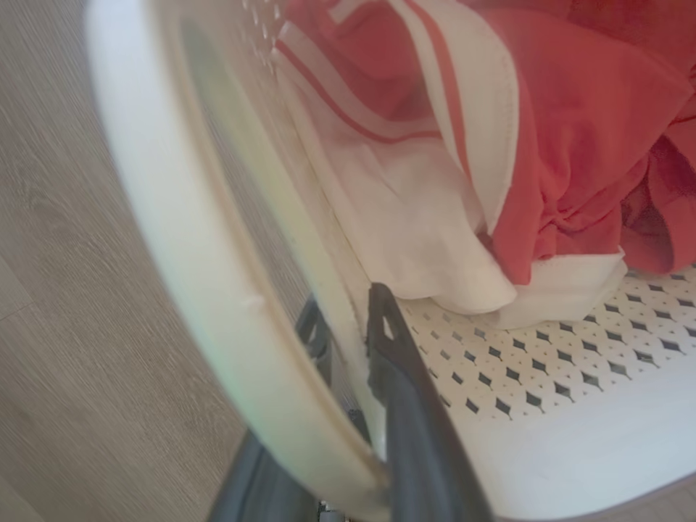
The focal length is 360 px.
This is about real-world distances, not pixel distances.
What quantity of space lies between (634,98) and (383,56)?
3.74 inches

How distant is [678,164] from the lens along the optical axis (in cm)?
15.4

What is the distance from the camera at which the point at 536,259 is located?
0.498 ft

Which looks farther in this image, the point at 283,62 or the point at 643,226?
the point at 643,226

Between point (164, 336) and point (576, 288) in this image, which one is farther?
point (164, 336)

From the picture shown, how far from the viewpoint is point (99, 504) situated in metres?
0.467

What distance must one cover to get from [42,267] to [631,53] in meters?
0.516

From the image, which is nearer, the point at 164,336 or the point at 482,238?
the point at 482,238

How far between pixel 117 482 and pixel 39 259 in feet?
0.969

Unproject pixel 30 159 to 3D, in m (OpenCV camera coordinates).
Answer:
(-0.324, -0.103, 0.359)

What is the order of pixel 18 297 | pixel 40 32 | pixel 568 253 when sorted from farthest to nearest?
1. pixel 18 297
2. pixel 40 32
3. pixel 568 253

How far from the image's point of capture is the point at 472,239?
134mm

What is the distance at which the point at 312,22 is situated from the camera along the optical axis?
119mm

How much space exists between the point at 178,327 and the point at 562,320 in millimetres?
385

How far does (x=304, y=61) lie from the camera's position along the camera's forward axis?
0.128 m

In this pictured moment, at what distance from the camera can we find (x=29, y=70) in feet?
1.108

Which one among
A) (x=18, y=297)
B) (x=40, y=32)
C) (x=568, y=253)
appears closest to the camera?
(x=568, y=253)

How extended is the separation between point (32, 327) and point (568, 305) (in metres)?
0.519

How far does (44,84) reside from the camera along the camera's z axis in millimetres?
342

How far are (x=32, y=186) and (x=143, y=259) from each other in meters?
0.131

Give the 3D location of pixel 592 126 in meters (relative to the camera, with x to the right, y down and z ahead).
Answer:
(0.091, -0.050, 0.125)

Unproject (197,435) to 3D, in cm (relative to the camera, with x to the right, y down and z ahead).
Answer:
(-18.5, 21.4, 44.5)

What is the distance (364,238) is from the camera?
0.499ft
